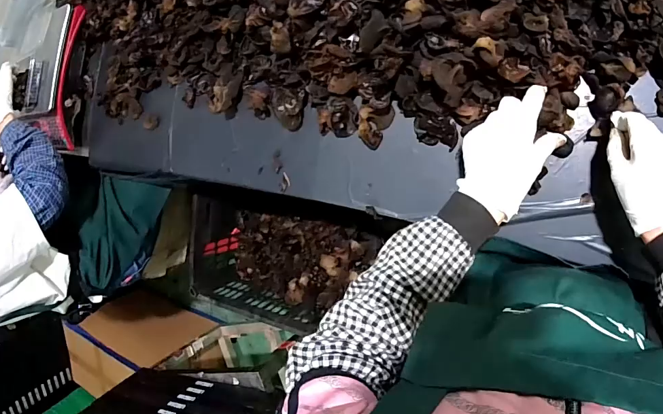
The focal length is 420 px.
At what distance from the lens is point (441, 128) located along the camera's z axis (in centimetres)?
48.0

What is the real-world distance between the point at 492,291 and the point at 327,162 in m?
0.281

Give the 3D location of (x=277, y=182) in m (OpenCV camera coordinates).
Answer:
(-0.080, -0.036, 0.608)

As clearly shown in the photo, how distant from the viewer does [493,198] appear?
40.4cm

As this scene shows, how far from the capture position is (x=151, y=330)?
6.020 ft

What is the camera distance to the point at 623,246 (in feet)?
1.382

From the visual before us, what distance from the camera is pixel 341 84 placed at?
1.651 feet

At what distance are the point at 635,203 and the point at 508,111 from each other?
0.164 m

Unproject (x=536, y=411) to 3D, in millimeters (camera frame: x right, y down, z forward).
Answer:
(106, 109, 184)

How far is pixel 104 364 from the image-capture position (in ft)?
4.285

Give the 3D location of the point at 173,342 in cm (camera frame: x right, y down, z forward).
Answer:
(-80.8, 61.4, 187.8)

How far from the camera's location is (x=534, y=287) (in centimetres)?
37.8

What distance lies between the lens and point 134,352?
1.794 metres

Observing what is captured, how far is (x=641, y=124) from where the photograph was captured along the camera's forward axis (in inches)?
12.84

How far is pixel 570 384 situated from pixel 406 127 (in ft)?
1.260
